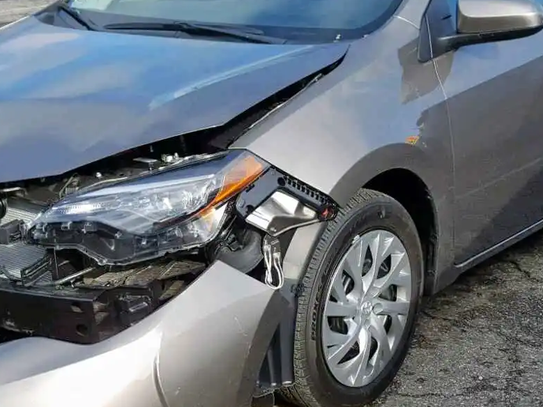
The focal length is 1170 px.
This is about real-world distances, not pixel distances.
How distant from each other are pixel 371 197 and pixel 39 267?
3.49ft

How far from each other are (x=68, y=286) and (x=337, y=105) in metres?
1.02

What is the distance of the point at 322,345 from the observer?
3448 mm

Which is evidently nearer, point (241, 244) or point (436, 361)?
point (241, 244)

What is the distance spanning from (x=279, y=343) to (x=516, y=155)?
1433mm

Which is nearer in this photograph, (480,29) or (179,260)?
(179,260)

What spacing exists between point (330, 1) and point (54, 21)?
1.08 m

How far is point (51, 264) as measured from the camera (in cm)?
304

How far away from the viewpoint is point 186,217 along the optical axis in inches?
118

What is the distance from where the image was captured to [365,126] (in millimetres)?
3528

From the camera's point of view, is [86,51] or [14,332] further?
[86,51]

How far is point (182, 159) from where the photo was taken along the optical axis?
10.4ft

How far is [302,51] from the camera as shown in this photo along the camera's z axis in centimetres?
366

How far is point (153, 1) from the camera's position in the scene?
4376mm

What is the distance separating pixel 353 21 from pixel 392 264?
0.82 m

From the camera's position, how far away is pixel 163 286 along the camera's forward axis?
9.74ft

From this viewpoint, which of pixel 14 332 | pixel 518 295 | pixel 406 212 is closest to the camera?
pixel 14 332

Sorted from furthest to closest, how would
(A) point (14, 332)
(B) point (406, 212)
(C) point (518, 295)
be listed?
1. (C) point (518, 295)
2. (B) point (406, 212)
3. (A) point (14, 332)

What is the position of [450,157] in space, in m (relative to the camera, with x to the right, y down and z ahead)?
(0.59, -0.15, 3.90)

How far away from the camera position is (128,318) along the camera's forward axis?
2.87m

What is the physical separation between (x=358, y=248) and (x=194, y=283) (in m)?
0.72

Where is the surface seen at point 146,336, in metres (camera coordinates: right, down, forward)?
(-0.31, 0.32, 2.86)

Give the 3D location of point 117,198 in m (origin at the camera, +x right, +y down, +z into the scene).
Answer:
(-0.40, -0.01, 3.01)
